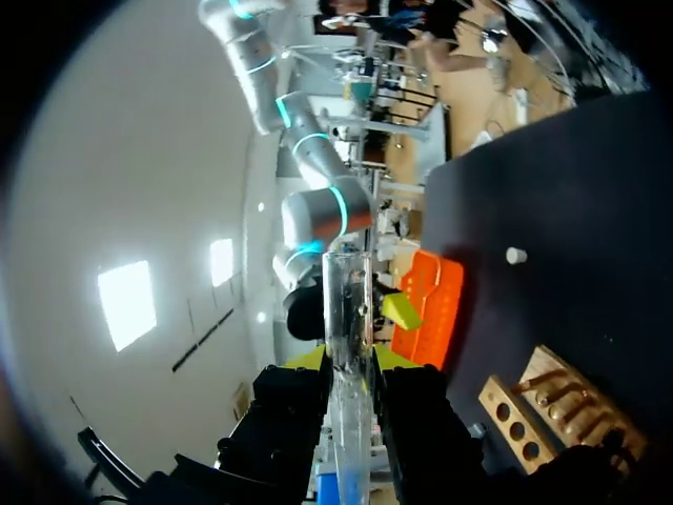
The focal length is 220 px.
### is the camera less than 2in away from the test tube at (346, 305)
nope

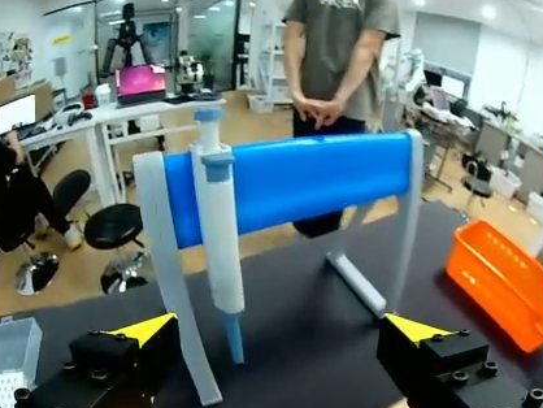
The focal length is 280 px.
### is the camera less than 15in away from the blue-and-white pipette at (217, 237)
yep

